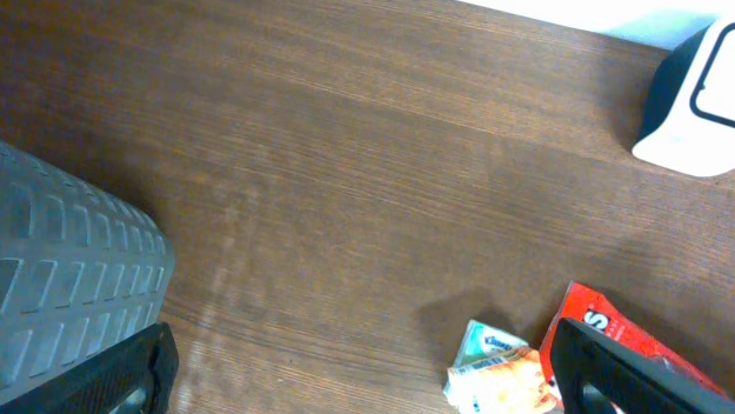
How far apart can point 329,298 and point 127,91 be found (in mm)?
319

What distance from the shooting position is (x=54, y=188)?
21.2 centimetres

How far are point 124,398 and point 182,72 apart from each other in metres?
0.424

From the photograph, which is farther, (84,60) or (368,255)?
(84,60)

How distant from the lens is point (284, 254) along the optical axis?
38.6 centimetres

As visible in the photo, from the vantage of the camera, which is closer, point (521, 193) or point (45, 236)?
point (45, 236)

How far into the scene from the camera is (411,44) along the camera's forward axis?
433 millimetres

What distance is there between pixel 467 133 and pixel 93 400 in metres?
0.395

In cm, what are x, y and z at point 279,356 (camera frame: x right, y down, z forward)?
(-8.5, 14.5, 36.7)

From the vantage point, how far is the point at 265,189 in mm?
399

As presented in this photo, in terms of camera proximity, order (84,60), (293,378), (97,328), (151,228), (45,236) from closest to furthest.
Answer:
(45,236), (97,328), (151,228), (293,378), (84,60)

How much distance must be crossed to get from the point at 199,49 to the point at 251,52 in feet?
0.194

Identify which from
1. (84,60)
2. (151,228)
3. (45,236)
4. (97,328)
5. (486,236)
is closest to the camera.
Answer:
(45,236)

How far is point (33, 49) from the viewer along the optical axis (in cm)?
42.9

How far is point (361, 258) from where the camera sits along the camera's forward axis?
1.267 feet

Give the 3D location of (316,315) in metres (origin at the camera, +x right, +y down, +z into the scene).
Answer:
(-0.050, 0.107, 0.375)

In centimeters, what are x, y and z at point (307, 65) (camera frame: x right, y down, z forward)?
(-6.7, -15.9, 42.7)

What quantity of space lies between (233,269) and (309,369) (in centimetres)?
12.4

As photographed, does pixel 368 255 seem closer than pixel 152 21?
Yes

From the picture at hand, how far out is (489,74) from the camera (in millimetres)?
426

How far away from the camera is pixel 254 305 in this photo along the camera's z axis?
1.235ft

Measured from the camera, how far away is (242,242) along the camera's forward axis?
1.274 ft

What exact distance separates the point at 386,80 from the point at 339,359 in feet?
0.973
